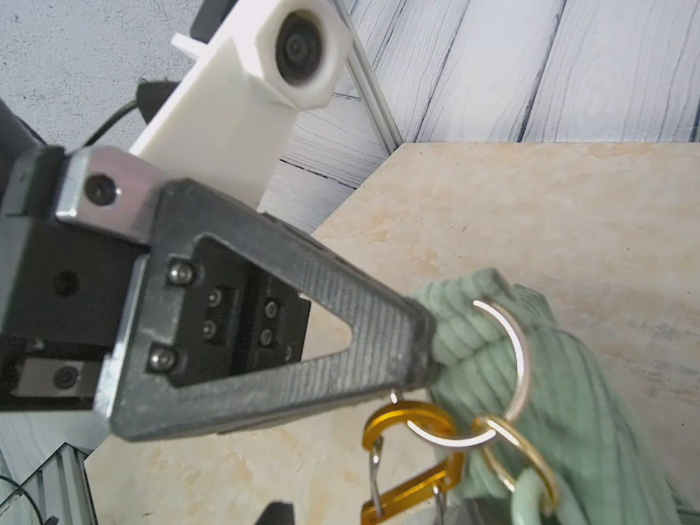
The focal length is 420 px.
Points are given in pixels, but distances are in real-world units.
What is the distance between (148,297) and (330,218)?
1.985ft

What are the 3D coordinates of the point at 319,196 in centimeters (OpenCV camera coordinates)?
(-5.2, -10.7, 75.5)

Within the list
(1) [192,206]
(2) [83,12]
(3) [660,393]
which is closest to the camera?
(1) [192,206]

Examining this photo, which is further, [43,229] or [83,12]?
[83,12]

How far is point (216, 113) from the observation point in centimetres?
13.8

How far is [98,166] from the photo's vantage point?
4.20 inches

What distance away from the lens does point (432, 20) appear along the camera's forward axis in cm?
61.8

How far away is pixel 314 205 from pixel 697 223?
54.8 centimetres

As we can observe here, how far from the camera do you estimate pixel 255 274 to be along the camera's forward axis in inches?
4.84

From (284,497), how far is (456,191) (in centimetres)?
41.2

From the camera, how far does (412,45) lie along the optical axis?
664 millimetres

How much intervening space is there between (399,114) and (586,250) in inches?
17.91

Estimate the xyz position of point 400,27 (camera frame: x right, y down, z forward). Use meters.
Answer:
(0.083, -0.344, 0.664)

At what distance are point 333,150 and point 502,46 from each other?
0.316 meters

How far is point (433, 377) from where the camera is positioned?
0.088 m

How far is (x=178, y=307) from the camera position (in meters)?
0.108

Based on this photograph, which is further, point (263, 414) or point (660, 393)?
point (660, 393)

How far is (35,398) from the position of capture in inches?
4.42

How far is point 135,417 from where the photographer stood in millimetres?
106

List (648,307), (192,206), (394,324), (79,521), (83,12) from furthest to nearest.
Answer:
(83,12) > (79,521) > (648,307) > (192,206) > (394,324)

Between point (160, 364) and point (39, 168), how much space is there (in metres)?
0.053

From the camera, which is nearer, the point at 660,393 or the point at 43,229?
the point at 43,229

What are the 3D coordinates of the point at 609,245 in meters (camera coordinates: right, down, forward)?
(0.255, -0.015, 0.394)
